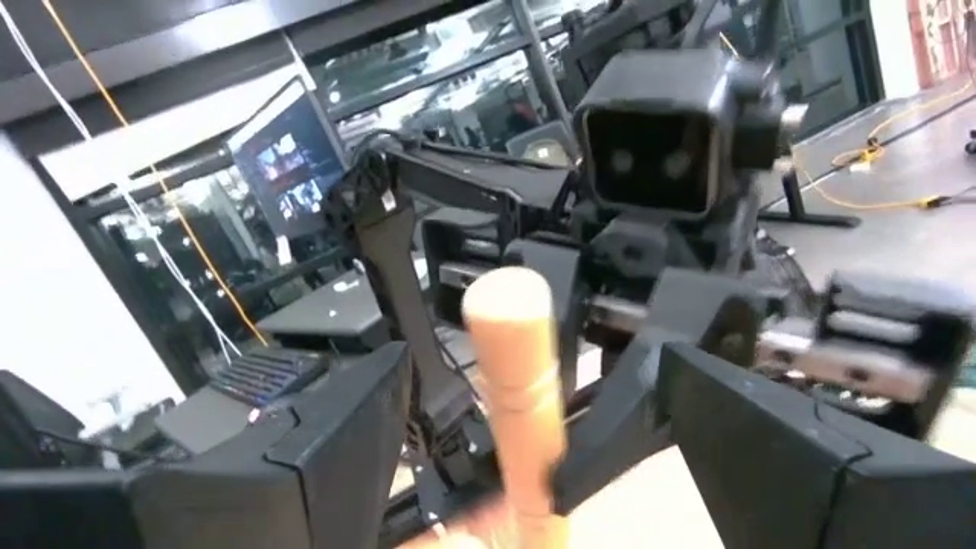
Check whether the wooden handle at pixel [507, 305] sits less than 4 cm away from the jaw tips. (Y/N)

Y

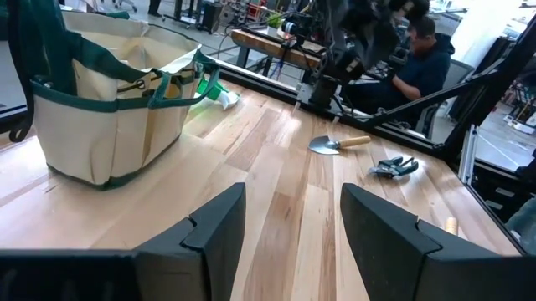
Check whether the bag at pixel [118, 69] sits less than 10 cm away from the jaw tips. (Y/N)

N

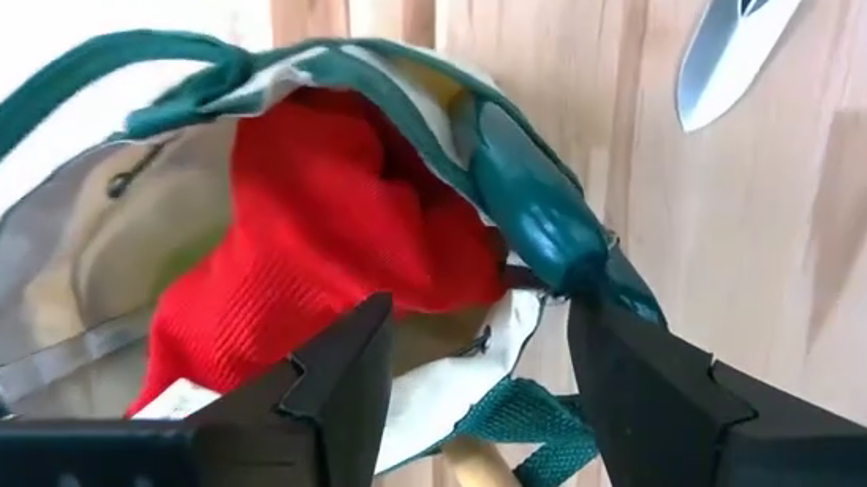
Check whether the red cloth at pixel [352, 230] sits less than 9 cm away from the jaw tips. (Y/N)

Y

